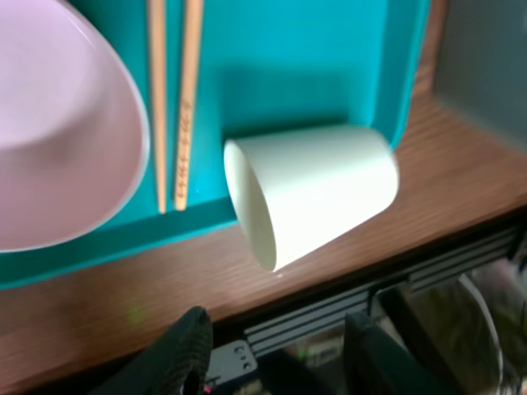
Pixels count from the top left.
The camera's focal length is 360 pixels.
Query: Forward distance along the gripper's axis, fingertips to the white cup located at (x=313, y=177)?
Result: 3.4 inches
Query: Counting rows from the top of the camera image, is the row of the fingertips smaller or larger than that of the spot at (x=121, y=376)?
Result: smaller
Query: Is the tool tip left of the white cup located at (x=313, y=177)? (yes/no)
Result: yes
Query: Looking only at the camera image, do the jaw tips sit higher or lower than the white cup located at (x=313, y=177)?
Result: lower
